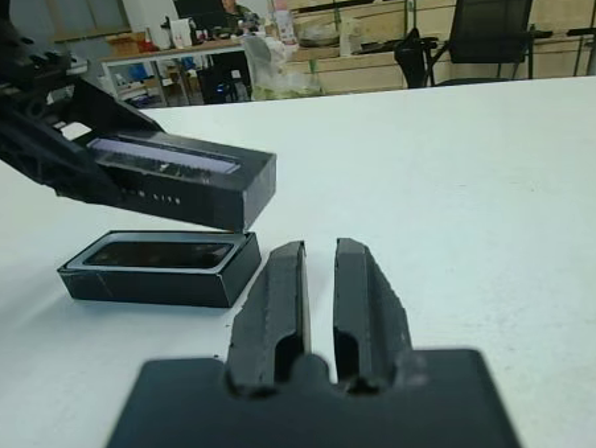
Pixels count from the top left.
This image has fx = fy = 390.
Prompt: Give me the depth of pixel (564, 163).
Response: Approx. 32.0 cm.

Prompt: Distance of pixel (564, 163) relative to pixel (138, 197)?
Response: Approx. 32.7 cm.

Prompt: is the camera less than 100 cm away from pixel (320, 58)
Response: Nope.

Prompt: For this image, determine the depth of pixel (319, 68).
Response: Approx. 287.4 cm.

